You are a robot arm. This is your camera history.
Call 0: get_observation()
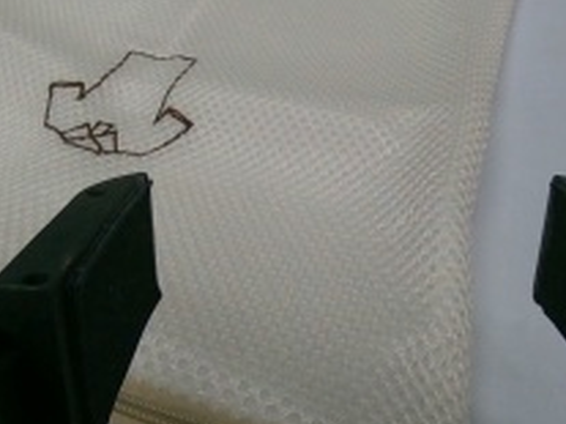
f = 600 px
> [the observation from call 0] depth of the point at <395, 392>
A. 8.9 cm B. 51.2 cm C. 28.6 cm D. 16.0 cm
D
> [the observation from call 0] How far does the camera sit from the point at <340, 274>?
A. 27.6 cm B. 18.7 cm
B
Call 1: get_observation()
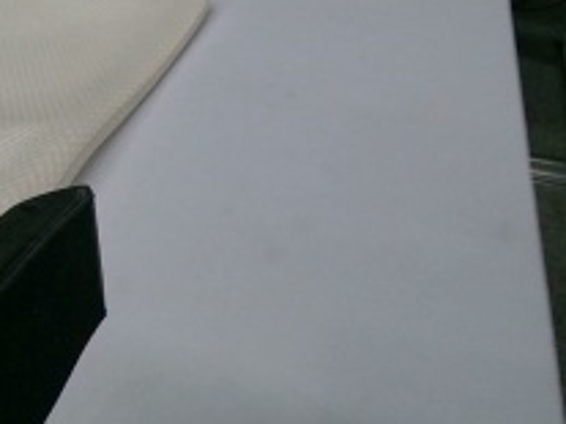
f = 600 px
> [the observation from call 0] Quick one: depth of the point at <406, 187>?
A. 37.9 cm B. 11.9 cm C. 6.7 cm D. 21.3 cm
D
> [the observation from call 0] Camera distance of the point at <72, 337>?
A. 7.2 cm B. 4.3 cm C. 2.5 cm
A
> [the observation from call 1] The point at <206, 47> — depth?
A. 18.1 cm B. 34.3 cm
B
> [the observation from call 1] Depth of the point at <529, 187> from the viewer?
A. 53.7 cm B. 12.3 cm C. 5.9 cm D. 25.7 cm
D
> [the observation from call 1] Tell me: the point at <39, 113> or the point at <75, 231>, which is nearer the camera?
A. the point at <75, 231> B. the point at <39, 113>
A
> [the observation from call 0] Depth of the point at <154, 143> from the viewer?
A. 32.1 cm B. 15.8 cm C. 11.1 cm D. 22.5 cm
D
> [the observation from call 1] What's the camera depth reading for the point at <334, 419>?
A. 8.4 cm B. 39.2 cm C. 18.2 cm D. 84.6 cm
C
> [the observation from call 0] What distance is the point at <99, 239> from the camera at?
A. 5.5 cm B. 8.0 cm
B
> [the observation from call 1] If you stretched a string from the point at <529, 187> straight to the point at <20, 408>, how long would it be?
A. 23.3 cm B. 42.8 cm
A
